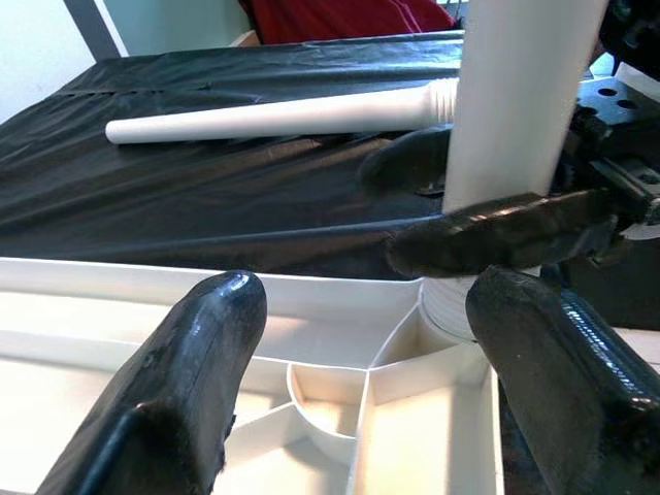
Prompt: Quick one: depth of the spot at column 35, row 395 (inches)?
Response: 9.0

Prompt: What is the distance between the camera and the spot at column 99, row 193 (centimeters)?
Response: 39.9

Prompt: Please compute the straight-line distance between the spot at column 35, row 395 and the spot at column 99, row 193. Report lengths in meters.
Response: 0.225

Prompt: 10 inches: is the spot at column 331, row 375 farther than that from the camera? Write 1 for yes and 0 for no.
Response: 0

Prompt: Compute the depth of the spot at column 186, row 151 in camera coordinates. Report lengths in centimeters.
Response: 44.8

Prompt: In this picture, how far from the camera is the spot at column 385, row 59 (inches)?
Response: 24.9

